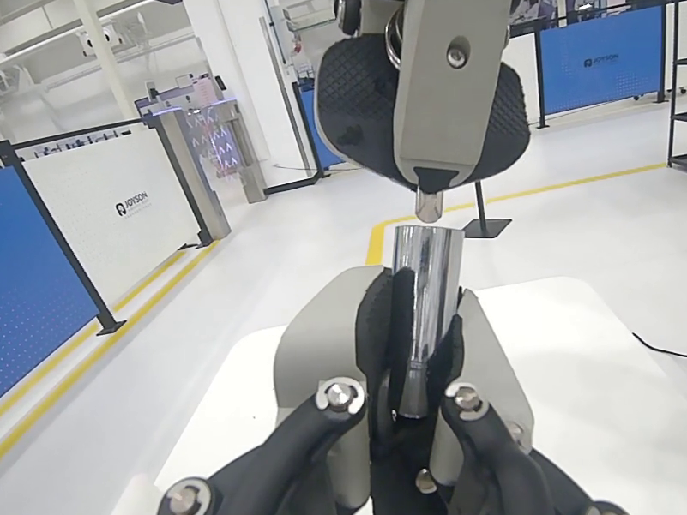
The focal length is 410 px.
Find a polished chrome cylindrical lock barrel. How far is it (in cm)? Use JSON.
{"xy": [427, 269], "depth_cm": 11.0}
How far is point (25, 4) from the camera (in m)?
4.377
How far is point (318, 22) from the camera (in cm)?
526.4
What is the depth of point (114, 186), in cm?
280.5
